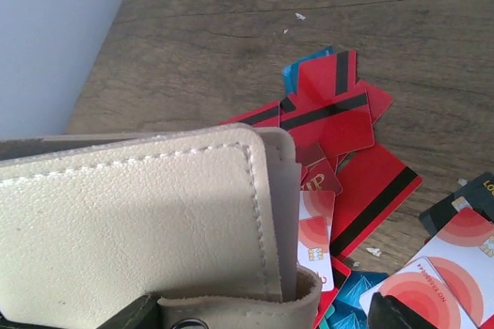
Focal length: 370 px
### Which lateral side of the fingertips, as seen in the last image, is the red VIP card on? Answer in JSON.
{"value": "right"}

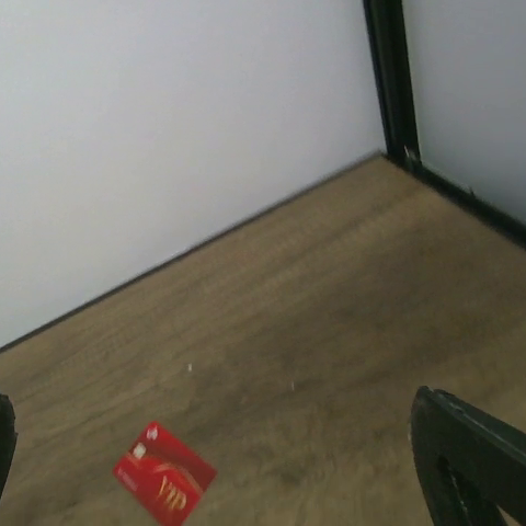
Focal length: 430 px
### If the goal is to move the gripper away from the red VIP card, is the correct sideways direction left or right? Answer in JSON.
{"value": "right"}

